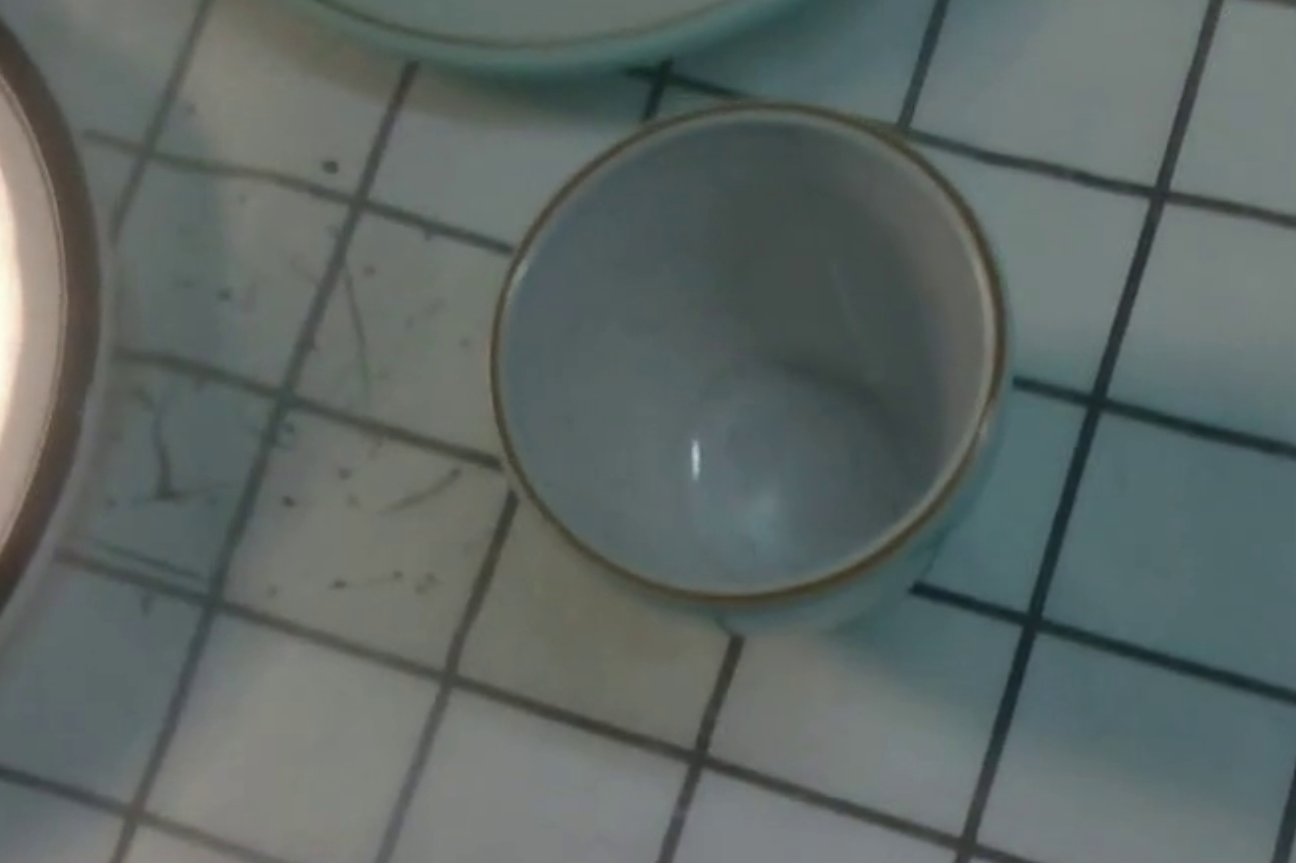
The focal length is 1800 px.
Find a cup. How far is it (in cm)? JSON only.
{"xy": [752, 337], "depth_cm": 30.9}
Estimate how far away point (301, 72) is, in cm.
35.5
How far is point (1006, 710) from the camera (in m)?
0.305
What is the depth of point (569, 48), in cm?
32.9
